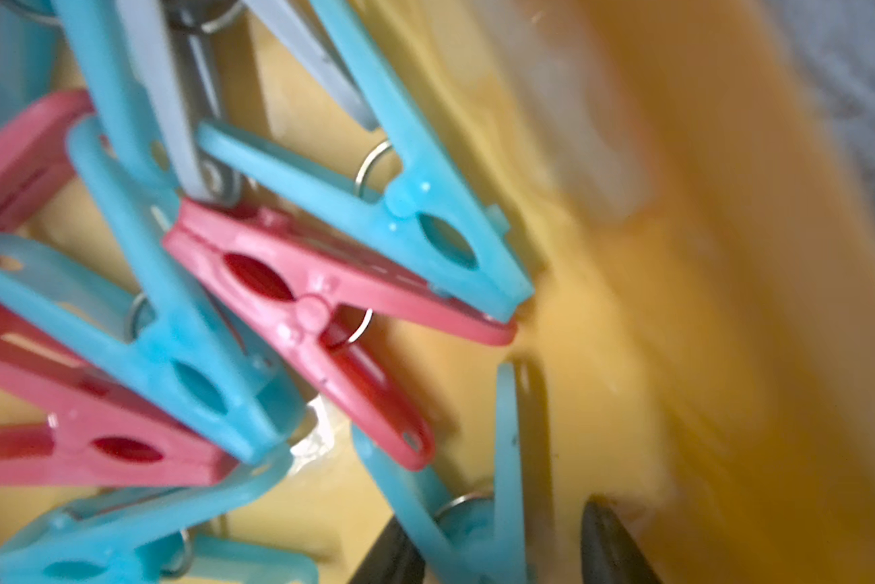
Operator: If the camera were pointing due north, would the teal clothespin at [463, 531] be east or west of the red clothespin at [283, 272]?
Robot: east
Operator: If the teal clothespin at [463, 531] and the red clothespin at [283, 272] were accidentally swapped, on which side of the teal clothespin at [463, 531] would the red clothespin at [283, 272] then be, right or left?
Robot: right
